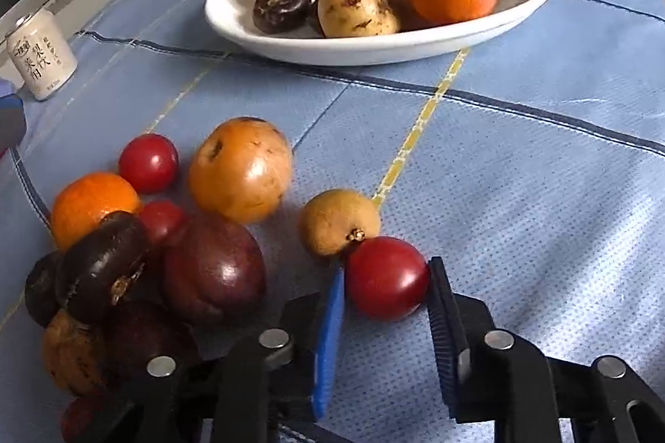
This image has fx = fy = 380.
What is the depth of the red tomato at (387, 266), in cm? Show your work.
True span: about 2.6 cm
Edges: (387, 236), (387, 319)
Apparent span = 319 - 236 = 83 px
Distance = focal length * true span / apparent span = 380 * 2.6 / 83 = 11.9 cm
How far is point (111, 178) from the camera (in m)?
0.130
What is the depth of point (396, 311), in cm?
11.0
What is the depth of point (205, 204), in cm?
13.2
